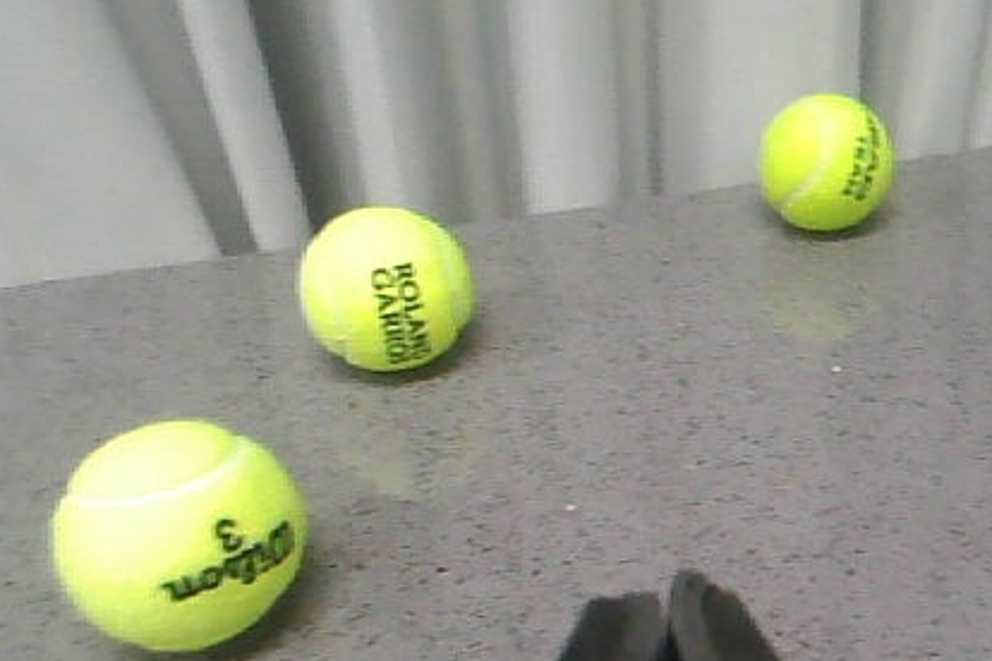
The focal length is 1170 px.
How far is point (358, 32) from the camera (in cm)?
55.8
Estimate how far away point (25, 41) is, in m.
0.515
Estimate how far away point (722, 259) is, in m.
0.571
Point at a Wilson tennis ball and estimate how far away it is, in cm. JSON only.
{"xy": [183, 518], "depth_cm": 32.2}
